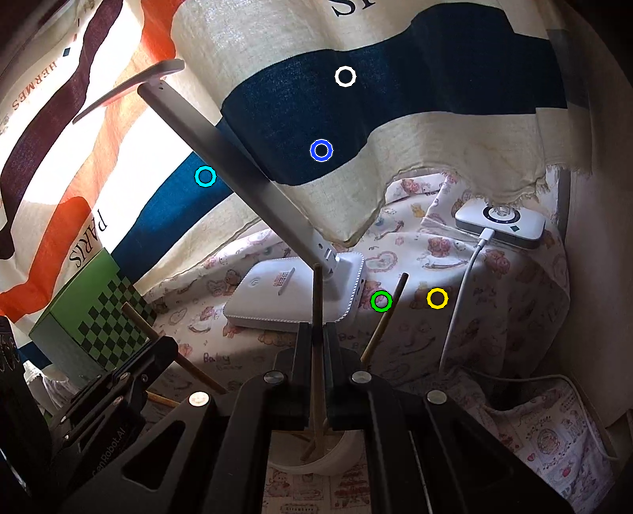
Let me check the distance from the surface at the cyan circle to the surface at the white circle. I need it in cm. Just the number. 17.6
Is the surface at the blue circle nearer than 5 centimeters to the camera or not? no
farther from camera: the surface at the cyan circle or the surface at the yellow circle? surface at the cyan circle
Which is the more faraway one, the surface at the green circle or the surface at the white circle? surface at the green circle
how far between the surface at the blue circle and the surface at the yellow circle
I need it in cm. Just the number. 15.1
